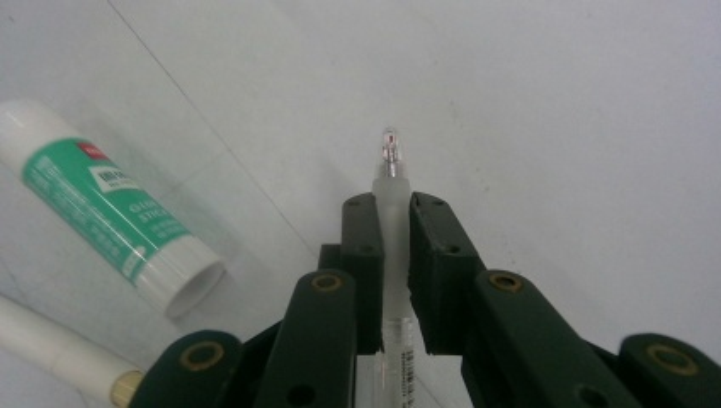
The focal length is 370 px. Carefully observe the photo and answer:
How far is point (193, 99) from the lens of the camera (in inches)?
6.32

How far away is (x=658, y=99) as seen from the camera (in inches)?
6.49

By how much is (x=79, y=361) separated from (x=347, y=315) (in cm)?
11.4

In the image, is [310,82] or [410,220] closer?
[410,220]

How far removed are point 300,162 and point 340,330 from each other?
0.105 metres

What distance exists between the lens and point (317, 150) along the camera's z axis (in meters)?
0.155

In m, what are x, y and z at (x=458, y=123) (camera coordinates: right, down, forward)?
(0.042, -0.035, 0.160)

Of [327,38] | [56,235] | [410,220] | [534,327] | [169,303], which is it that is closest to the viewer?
[534,327]

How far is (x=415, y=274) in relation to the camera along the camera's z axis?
0.279ft

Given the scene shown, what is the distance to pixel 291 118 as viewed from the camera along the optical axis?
159mm

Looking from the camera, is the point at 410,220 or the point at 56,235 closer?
the point at 410,220

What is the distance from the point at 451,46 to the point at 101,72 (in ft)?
0.521

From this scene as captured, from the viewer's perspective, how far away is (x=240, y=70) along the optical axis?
0.541 ft

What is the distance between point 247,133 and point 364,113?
0.051 meters

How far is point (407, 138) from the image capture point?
0.515ft

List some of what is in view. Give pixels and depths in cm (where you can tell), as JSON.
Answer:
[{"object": "clear pen", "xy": [391, 182]}, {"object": "white marker", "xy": [51, 349], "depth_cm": 12.3}, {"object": "green-and-white glue stick", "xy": [114, 208], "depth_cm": 12.1}]

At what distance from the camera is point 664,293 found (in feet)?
0.468

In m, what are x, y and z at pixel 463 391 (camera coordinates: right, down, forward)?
(0.037, 0.068, 0.132)
